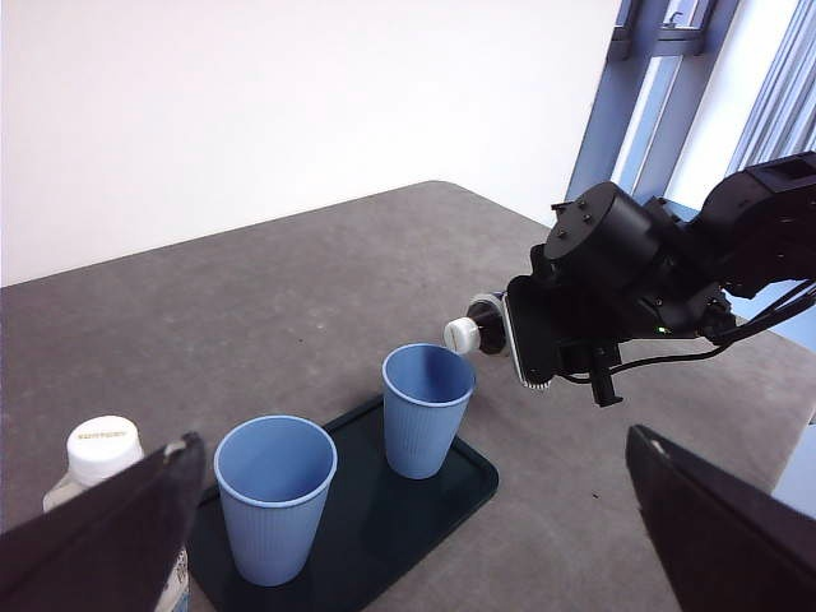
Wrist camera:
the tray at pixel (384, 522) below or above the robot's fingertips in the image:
below
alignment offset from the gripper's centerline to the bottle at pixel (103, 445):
left: 147mm, down: 85mm
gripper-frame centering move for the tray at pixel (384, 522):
left: 30mm, down: 283mm
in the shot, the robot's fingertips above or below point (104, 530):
above
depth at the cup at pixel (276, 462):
449mm
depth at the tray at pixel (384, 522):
507mm
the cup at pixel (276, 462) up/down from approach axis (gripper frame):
down: 199mm
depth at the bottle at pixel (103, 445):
272mm
